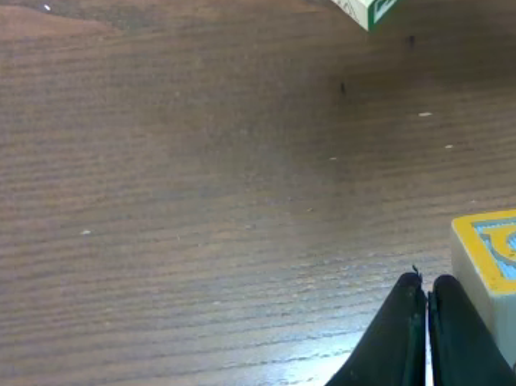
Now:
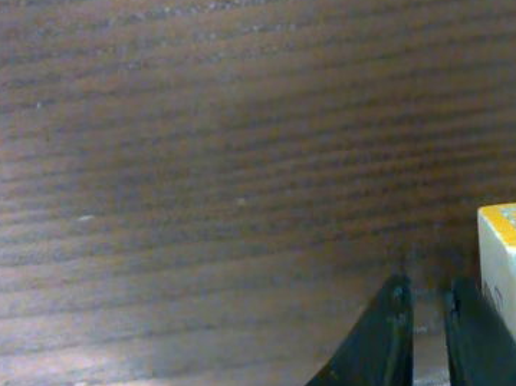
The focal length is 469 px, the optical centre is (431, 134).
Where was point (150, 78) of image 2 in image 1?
[255, 233]
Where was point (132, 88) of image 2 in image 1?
[246, 238]
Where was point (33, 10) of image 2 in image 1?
[203, 200]
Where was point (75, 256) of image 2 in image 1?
[208, 323]
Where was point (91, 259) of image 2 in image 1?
[216, 325]
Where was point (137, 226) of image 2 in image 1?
[241, 307]
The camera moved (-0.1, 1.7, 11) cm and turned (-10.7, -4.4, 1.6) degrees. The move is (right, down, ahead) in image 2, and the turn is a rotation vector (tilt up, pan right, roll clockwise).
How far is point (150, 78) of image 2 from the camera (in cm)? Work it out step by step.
In image 1: (255, 233)
Lens distortion: small
Corrected for the turn = (255, 233) rotated by (10.7, 4.4, -1.6) degrees = (300, 147)
Shift in x = 300 − 150 = 150 px
Pixels from centre = 300 − 431 = -131 px
Depth = (focal length × move right − pixels from centre × move ahead) ÷ shift = (469 × (-0.1) − (-131) × 11) ÷ 150 = (-46.9 − (-1441)) ÷ 150 = 1394.1 ÷ 150 = 9.3 cm
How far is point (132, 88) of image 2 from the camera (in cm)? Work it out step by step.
In image 1: (246, 238)
Lens distortion: small
Corrected for the turn = (246, 238) rotated by (10.7, 4.4, -1.6) degrees = (292, 152)
Shift in x = 292 − 132 = 160 px
Pixels from centre = 292 − 431 = -139 px
Depth = (focal length × move right − pixels from centre × move ahead) ÷ shift = (469 × (-0.1) − (-139) × 11) ÷ 160 = (-46.9 − (-1529)) ÷ 160 = 1482.1 ÷ 160 = 9.3 cm
